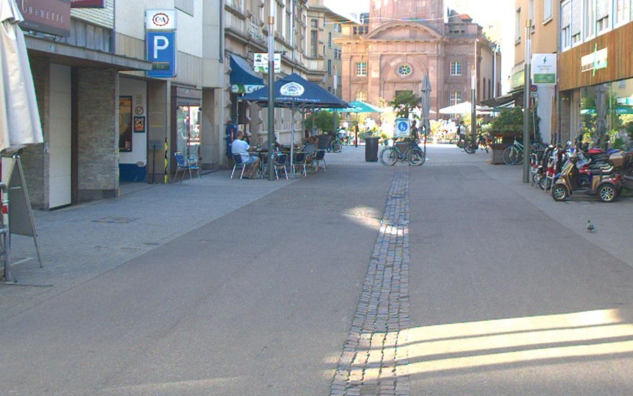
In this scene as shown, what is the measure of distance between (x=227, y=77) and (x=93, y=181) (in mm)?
12603

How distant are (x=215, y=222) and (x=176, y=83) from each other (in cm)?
1073

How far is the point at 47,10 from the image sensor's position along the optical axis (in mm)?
13870

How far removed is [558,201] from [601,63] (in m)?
5.91

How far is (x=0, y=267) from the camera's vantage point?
10.2m

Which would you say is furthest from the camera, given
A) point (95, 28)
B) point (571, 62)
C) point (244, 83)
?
point (244, 83)

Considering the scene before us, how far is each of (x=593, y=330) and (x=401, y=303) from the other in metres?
2.12

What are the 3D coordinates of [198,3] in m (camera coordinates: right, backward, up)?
(-3.49, -27.42, 5.48)

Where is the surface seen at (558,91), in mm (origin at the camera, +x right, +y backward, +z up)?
(8250, -30727, 3467)

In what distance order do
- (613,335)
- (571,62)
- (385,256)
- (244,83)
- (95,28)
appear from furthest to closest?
1. (244,83)
2. (571,62)
3. (95,28)
4. (385,256)
5. (613,335)

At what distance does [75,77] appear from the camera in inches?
765

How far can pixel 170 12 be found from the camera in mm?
21899

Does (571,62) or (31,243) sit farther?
(571,62)

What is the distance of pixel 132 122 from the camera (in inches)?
963

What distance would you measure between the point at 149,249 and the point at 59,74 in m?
7.89

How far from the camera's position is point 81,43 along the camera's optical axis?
17742 mm

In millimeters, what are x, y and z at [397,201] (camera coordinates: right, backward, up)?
(1779, -20228, -66)

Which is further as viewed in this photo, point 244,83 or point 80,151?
point 244,83

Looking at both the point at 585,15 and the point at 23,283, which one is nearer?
the point at 23,283

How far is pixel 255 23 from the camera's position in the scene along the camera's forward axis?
37.2 meters

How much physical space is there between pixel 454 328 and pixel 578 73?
21.3m

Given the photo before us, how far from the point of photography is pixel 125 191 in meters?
21.6

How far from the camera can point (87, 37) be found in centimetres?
1805
